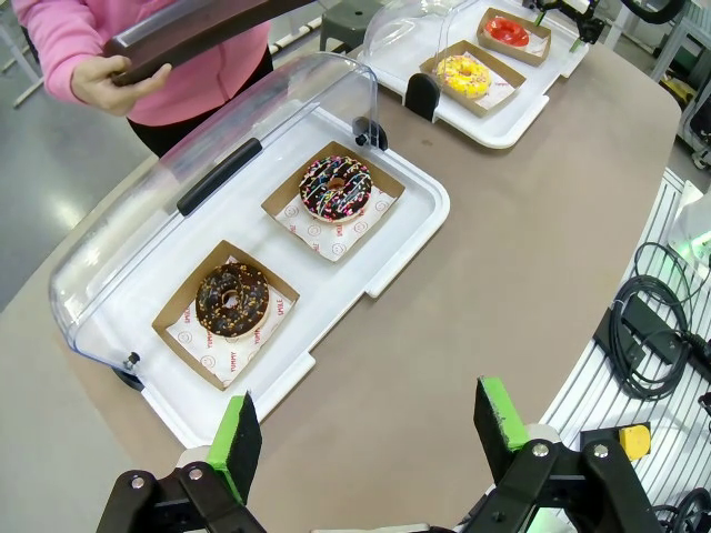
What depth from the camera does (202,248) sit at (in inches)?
20.17

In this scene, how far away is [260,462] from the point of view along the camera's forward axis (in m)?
0.421

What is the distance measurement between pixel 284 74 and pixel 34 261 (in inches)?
70.54

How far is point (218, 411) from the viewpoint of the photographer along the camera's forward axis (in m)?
0.433

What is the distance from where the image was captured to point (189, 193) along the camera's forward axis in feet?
1.072

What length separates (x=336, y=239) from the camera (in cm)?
50.7

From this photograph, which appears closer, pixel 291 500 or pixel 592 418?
pixel 291 500

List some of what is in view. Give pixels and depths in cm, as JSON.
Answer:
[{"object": "table", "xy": [501, 279], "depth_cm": 50.0}]

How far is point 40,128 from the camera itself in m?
1.810

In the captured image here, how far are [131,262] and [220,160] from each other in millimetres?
131

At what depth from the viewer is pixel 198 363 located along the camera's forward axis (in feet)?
1.449

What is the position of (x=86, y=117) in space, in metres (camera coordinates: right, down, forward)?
(-1.535, -0.885, 1.807)

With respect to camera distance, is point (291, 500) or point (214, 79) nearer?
point (291, 500)

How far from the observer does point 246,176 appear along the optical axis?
1.815 ft

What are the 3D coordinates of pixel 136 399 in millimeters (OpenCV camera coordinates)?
(-284, 164, 450)

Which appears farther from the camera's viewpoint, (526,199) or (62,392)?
(62,392)

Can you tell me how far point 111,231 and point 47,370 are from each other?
135.4 cm

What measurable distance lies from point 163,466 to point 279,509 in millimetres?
154
